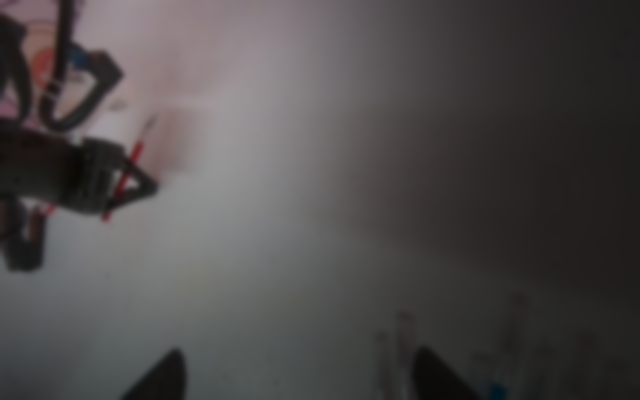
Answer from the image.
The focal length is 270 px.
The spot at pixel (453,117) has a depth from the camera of 0.235 metres.
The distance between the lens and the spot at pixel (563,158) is 0.203 metres.
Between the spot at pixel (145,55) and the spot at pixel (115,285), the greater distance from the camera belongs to the spot at pixel (145,55).
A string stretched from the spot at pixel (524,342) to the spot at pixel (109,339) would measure 0.422 metres.
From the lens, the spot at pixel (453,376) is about 0.081 metres away.
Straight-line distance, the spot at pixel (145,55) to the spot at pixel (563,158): 0.530 metres.
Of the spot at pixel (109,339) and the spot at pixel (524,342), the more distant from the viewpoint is the spot at pixel (109,339).
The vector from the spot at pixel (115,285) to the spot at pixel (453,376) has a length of 0.391 metres.
